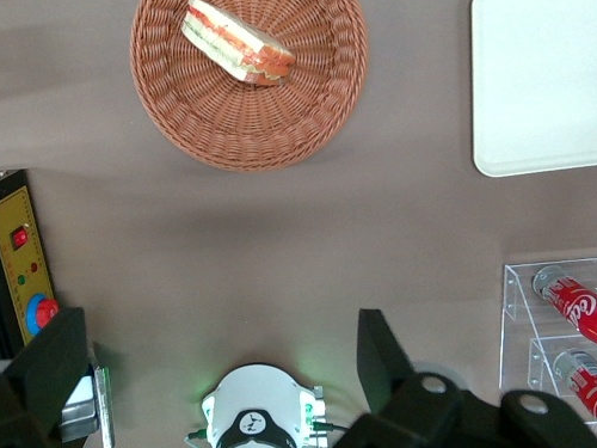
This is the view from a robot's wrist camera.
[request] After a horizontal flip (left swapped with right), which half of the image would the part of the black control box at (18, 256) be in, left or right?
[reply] Right.
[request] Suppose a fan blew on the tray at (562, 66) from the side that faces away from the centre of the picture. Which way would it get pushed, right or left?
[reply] Left.
